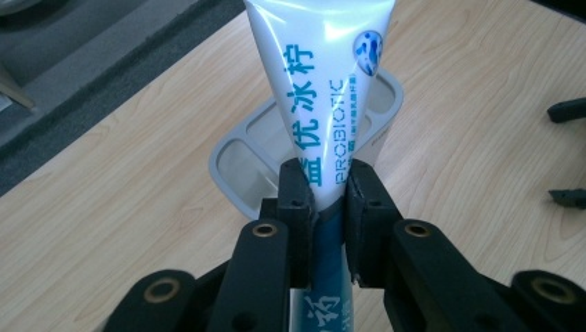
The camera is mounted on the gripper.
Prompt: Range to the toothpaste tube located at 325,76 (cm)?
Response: roughly 7.8 cm

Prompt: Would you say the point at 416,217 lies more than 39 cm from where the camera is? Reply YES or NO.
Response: NO

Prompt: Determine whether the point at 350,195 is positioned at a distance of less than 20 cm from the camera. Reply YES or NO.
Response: YES

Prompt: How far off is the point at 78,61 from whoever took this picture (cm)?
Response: roughly 126.9 cm

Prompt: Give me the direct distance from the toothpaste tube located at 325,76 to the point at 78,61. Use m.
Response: roughly 1.568 m

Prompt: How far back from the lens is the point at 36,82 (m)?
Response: roughly 1.242 m

